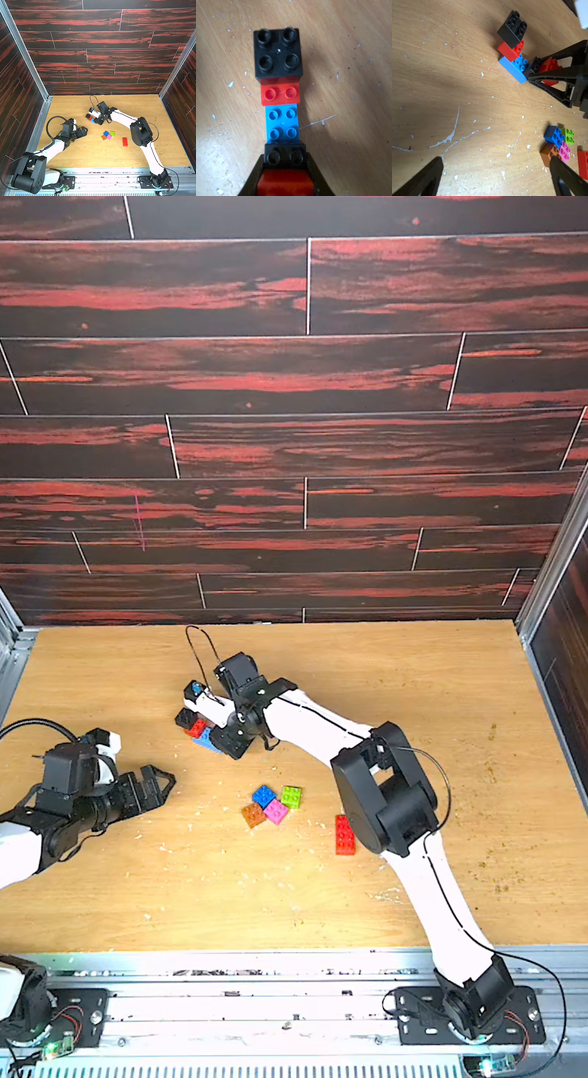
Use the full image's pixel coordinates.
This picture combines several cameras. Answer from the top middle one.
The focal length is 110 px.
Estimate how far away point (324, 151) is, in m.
0.123
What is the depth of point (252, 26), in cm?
13.8
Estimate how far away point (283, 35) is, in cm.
7.2
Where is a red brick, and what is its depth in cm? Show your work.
Location: (285, 183)
Edges: (258, 182), (312, 182)
Apparent span = 312 − 258 = 54 px
True span ≈ 3.2 cm
Distance from the camera = focal length × true span / apparent span = 110 × 3.2 / 54 = 6.5 cm
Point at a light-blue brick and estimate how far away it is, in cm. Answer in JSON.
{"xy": [282, 123], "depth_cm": 8.9}
